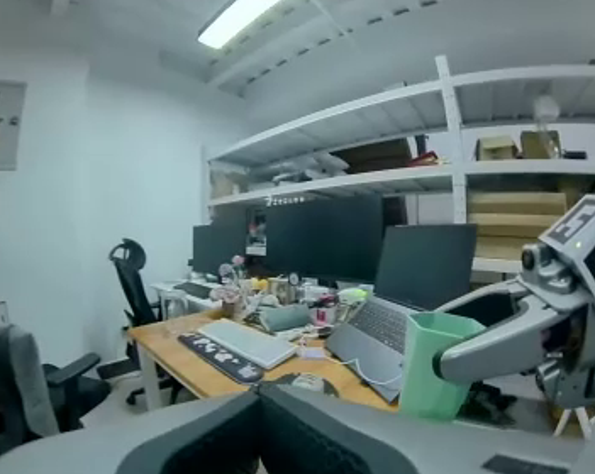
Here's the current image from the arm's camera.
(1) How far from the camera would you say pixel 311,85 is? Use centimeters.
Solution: 222.0
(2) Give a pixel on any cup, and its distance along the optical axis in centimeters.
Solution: 419,366, 18.3 centimetres
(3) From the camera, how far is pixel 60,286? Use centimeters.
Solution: 118.5
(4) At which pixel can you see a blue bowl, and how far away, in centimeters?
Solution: no blue bowl visible
